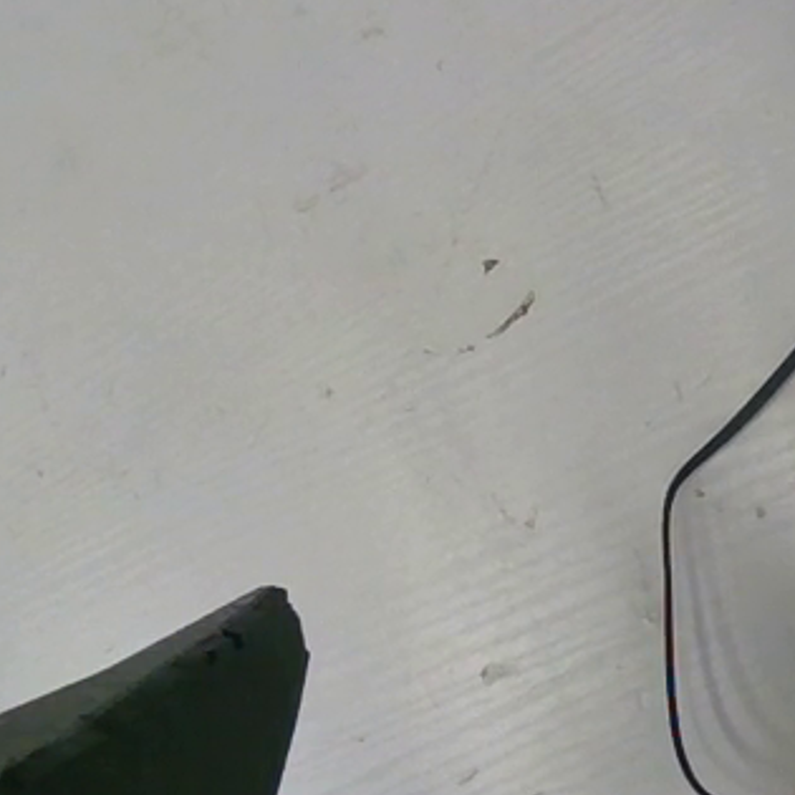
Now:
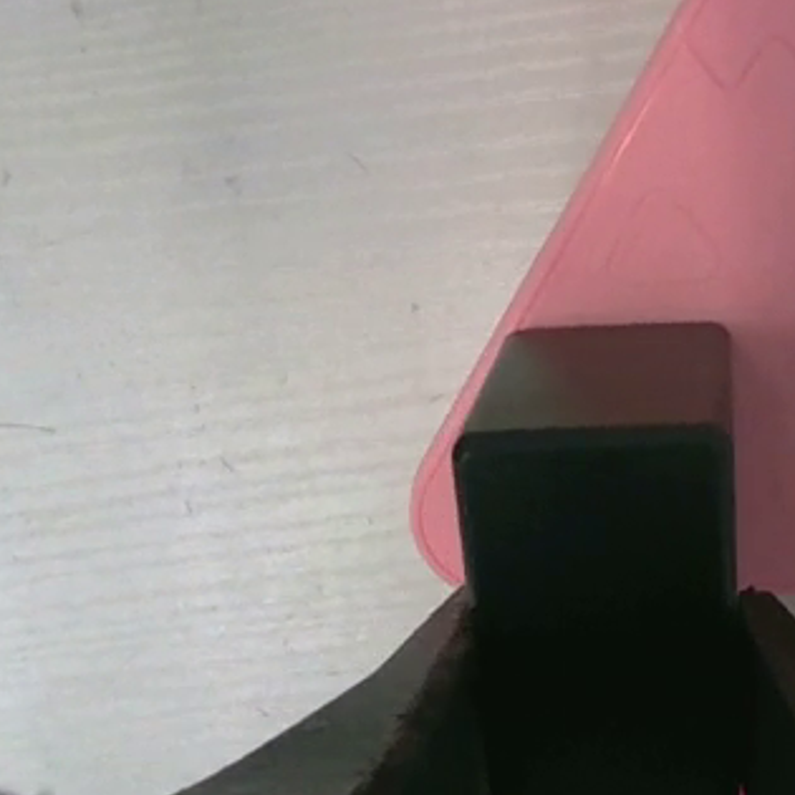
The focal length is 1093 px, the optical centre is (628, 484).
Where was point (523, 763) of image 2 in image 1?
out of view
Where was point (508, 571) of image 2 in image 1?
out of view
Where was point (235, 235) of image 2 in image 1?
out of view
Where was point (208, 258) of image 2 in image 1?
out of view
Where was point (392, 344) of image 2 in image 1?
out of view
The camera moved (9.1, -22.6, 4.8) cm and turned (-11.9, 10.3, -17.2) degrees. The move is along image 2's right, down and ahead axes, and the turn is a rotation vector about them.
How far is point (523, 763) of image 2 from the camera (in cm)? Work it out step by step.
Match in image 1: out of view, so can't triangulate
Depth by eye ≈ 12.6 cm
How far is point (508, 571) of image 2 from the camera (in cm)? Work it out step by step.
Match in image 1: out of view, so can't triangulate
Depth by eye ≈ 11.9 cm
